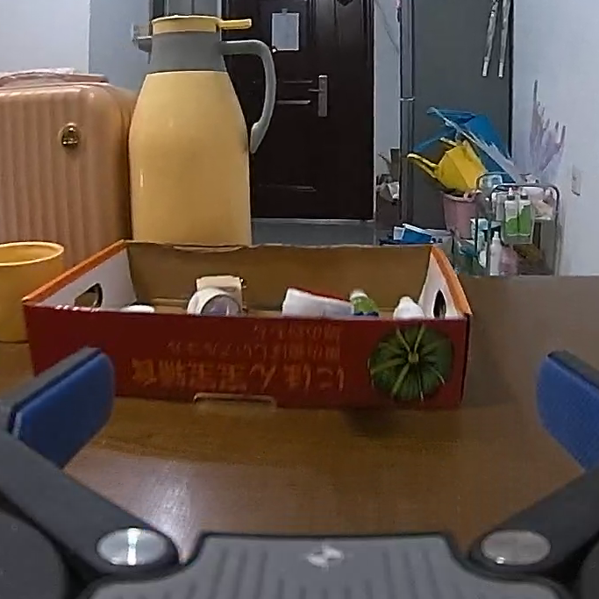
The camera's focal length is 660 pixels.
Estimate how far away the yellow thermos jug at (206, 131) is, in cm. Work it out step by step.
True size ≈ 14.9 cm
Edges: (130, 123), (262, 138)
Apparent size = sqrt((262 - 130)^2 + (138 - 123)^2) = 133 px
Depth = focal length * true size / apparent size = 660 * 14.9 / 133 = 73.9 cm
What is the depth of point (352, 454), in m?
0.38
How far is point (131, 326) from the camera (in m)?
0.44
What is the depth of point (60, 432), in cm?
10.2
